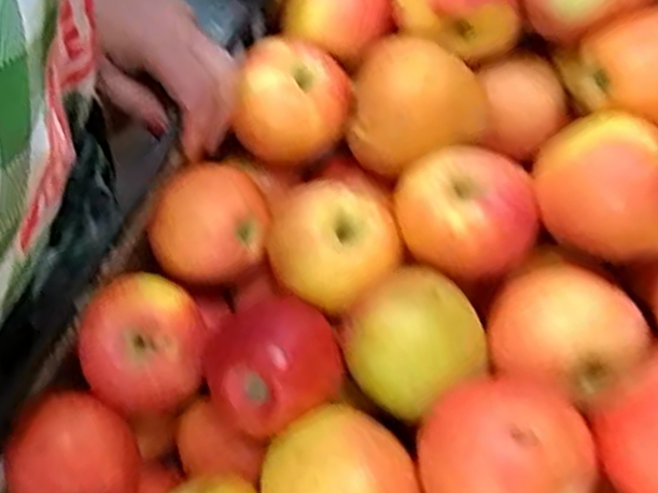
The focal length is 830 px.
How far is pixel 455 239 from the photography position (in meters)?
0.425

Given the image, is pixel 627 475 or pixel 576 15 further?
pixel 576 15

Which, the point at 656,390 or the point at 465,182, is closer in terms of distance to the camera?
the point at 656,390

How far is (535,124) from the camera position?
51.0 cm

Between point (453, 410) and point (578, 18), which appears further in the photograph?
point (578, 18)

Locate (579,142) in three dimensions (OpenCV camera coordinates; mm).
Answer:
(118, -52, 438)

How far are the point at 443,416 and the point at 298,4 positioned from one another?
0.257 metres

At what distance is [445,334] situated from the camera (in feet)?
1.345

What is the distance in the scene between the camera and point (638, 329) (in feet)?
1.338

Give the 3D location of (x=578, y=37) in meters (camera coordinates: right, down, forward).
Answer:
(0.127, -0.111, 0.463)

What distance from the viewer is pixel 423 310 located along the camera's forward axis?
0.412 m

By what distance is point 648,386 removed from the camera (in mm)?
368

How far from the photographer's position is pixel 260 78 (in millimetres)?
466

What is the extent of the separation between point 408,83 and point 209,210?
0.408ft

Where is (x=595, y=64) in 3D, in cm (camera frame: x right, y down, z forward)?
(13.2, -9.5, 45.7)

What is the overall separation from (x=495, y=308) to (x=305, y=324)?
0.299 ft

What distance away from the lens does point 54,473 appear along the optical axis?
16.06 inches

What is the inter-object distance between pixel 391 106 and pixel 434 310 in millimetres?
111

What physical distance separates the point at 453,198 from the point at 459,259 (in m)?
0.030

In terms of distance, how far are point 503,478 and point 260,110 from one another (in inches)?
8.79

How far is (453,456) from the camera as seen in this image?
14.49 inches
